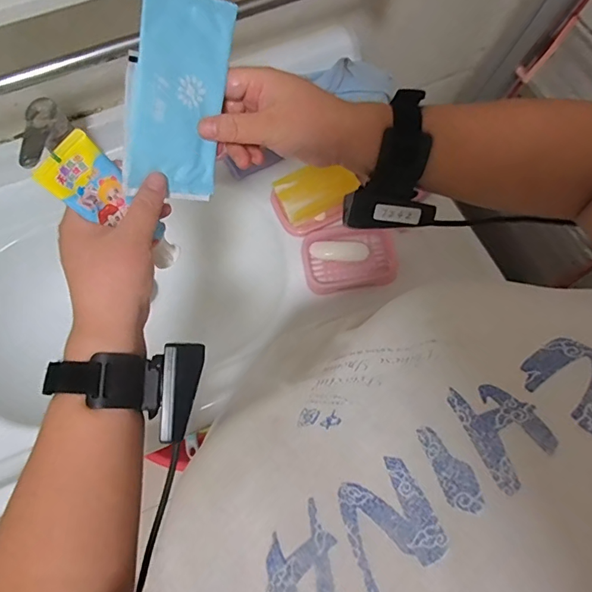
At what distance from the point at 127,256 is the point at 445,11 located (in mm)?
825

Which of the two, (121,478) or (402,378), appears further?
(121,478)

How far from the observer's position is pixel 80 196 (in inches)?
11.76

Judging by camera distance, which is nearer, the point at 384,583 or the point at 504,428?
the point at 384,583

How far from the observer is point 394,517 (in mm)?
185

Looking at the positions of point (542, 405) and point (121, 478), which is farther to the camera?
point (121, 478)

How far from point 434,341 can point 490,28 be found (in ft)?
2.90

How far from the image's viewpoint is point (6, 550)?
0.25 metres

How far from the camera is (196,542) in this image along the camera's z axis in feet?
0.68

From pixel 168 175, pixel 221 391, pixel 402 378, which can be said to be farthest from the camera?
pixel 221 391

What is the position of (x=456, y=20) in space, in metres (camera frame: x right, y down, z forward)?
(0.302, -0.522, 0.850)

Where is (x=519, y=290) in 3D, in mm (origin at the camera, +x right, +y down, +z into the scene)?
(133, -5, 284)

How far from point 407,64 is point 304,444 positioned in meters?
0.90

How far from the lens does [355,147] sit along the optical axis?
0.34m

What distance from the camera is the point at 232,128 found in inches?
12.79

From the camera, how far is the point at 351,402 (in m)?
0.24

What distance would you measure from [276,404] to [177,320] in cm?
51.3

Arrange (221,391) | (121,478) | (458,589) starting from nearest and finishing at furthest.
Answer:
(458,589), (121,478), (221,391)

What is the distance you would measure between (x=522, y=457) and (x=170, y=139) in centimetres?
28.3

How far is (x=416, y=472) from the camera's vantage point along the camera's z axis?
0.20 metres

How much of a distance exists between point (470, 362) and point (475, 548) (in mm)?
87

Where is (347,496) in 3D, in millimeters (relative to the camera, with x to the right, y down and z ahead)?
(20, 82, 196)

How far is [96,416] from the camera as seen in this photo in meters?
0.29
